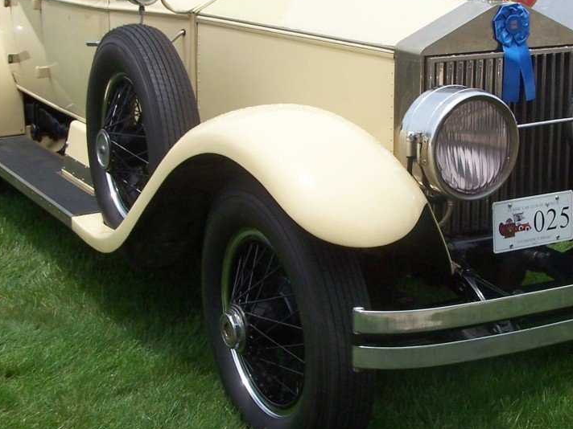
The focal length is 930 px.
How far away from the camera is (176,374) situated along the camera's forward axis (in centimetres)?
333

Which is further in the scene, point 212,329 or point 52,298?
point 52,298

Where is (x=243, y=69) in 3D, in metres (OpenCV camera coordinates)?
(-0.16, -0.54, 3.46)

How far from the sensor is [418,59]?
2623 mm

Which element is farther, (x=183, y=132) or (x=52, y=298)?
(x=52, y=298)

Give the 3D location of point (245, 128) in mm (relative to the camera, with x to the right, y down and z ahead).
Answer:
(-118, -245, 2670)

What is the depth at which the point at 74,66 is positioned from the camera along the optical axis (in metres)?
4.60

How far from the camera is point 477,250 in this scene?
9.43ft

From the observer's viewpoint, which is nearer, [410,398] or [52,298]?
[410,398]

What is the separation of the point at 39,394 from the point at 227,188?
983mm

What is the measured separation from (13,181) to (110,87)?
99 centimetres

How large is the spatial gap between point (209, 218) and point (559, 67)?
120 cm

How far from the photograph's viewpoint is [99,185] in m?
3.81

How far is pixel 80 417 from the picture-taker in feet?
9.93

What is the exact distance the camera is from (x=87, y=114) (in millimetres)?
3862

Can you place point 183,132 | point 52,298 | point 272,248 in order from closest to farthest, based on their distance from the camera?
1. point 272,248
2. point 183,132
3. point 52,298

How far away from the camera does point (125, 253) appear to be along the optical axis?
3.38 meters

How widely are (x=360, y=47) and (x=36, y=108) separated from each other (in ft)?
9.76

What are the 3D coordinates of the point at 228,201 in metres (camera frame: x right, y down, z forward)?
(-0.17, -0.04, 2.80)

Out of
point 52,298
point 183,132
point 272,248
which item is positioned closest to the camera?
point 272,248

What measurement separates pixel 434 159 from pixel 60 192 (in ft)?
7.13

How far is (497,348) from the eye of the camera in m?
2.38

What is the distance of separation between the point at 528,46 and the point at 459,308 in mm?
925
